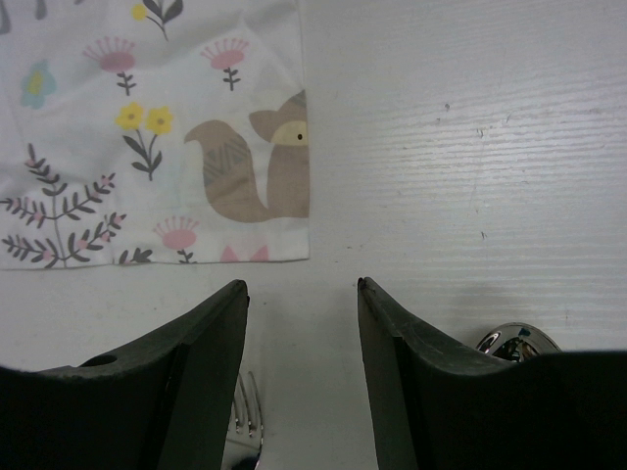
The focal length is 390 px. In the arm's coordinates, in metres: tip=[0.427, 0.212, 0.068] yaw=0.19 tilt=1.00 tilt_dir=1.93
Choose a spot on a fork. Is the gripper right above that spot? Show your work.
Fork: pixel (245, 435)
Where the gripper would land: (321, 286)
Error right in the picture ≈ -0.042 m
Error up in the picture ≈ -0.072 m
Picture right, in the arm's axes = (cos(yaw), sin(yaw)) = (cos(0.19), sin(0.19)) = (0.982, 0.189)
Picture up, in the arm's axes = (-sin(yaw), cos(yaw)) = (-0.189, 0.982)
Move = error right · picture right + error up · picture up = -0.042 · (0.982, 0.189) + (-0.072) · (-0.189, 0.982) = (-0.028, -0.079) m
Goal = tip + move = (0.427, 0.212) + (-0.028, -0.079) = (0.399, 0.133) m
Length of the move = √((-0.028)² + (-0.079)²) = 0.084 m
Lined up (within 0.02 m)? 0.084 ≥ 0.02, so no
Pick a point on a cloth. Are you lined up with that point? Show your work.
Cloth: pixel (153, 115)
Where the gripper would land: (321, 286)
Error right in the picture ≈ -0.086 m
Error up in the picture ≈ 0.089 m
Picture right, in the arm's axes = (cos(yaw), sin(yaw)) = (cos(0.19), sin(0.19)) = (0.982, 0.189)
Picture up, in the arm's axes = (-sin(yaw), cos(yaw)) = (-0.189, 0.982)
Move = error right · picture right + error up · picture up = -0.086 · (0.982, 0.189) + 0.089 · (-0.189, 0.982) = (-0.101, 0.071) m
Goal = tip + move = (0.427, 0.212) + (-0.101, 0.071) = (0.326, 0.283) m
Length of the move = √((-0.101)² + 0.071²) = 0.123 m
Lined up (within 0.02 m)? 0.123 ≥ 0.02, so no
